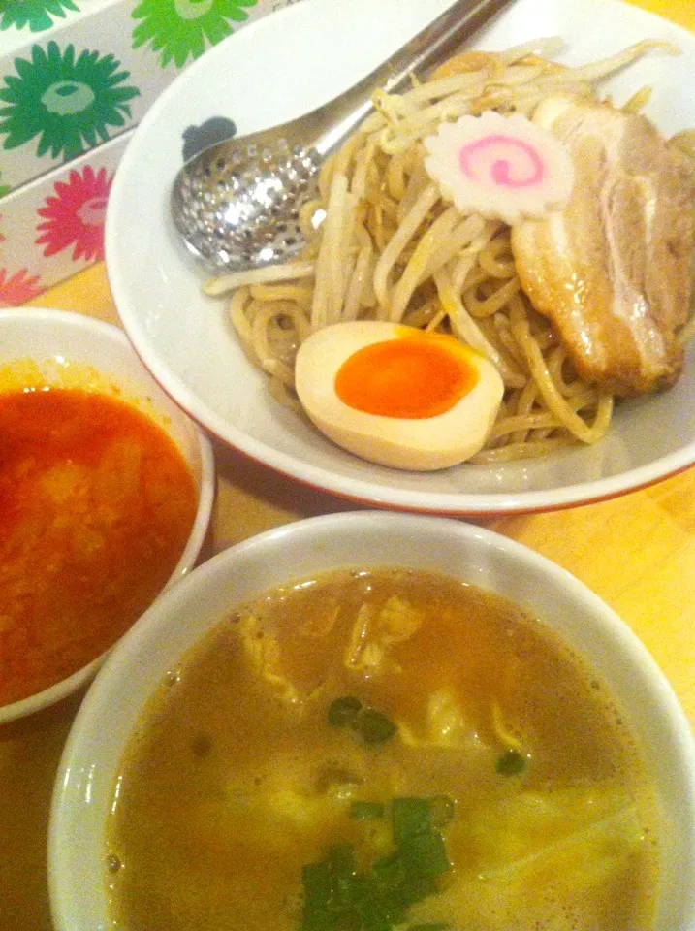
So is the orange egg yolk further from the camera than 20 cm, would you say? yes
What's the range from the camera to the soft-boiled egg half? 29.8 cm
Depth of the surface at (352, 679) from the viewer? 27.7 cm
Estimate the camera's range to the surface at (76, 346). 33.5 cm
Which is the closer of the two, the surface at (156, 498) or the surface at (175, 665)? the surface at (175, 665)
